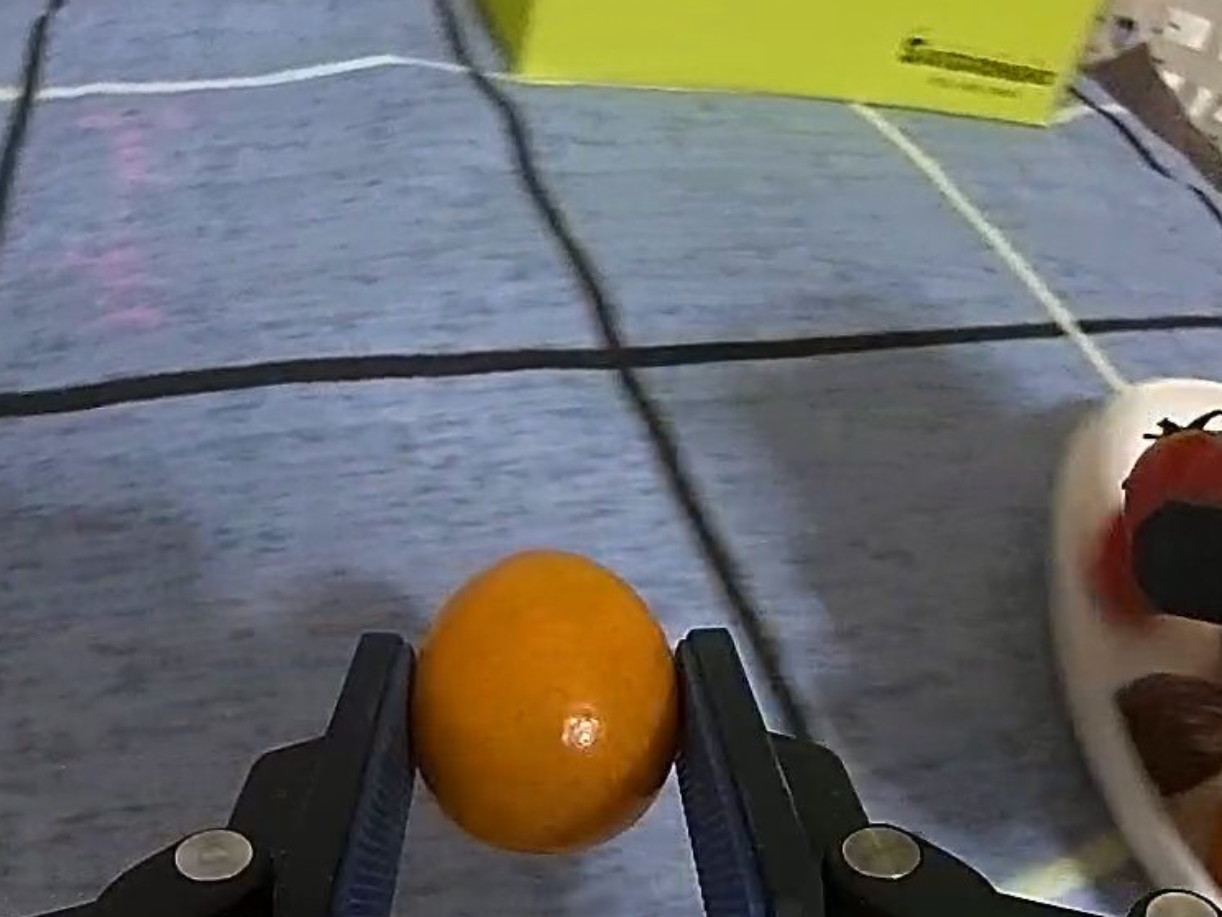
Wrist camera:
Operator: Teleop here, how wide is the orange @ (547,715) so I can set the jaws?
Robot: That'd be about 2.9 cm.
